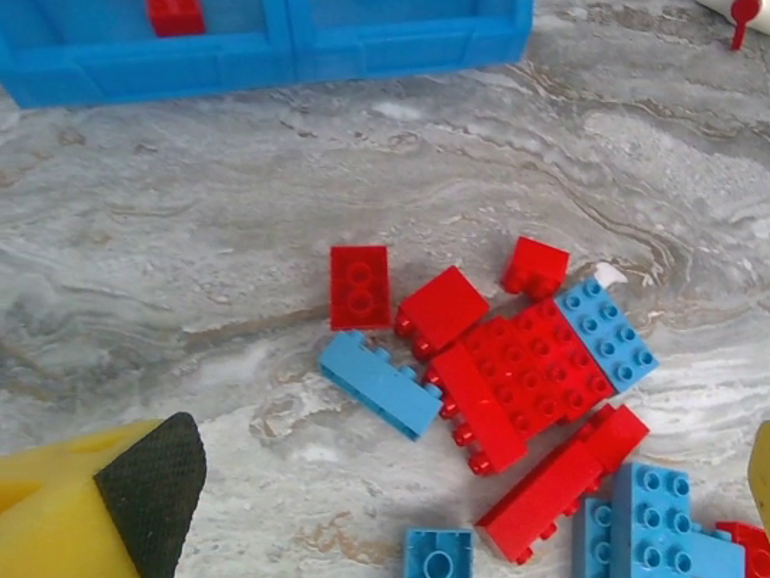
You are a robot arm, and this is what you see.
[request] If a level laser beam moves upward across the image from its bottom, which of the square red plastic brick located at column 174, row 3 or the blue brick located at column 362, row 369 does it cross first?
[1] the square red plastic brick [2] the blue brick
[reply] [2]
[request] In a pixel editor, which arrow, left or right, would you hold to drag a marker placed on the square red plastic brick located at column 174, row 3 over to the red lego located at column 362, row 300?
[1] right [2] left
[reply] [1]
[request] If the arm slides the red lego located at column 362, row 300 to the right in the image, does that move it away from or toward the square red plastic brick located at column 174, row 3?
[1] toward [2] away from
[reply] [2]
